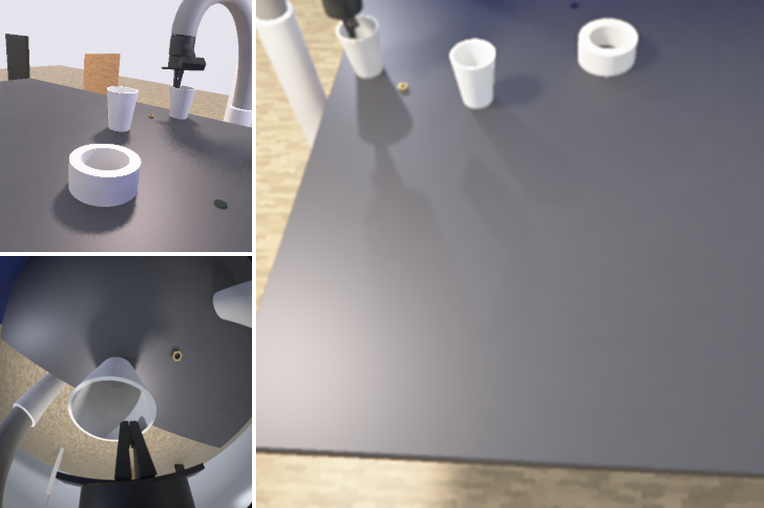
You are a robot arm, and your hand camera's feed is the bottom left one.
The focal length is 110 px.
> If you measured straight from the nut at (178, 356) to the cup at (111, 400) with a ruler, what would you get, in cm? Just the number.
12.6
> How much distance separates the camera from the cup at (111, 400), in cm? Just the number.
16.1
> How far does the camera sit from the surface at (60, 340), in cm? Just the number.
14.7
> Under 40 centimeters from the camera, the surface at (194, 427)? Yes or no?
Yes
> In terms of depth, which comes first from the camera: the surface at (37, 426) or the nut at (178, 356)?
nut at (178, 356)
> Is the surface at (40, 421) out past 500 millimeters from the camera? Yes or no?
Yes
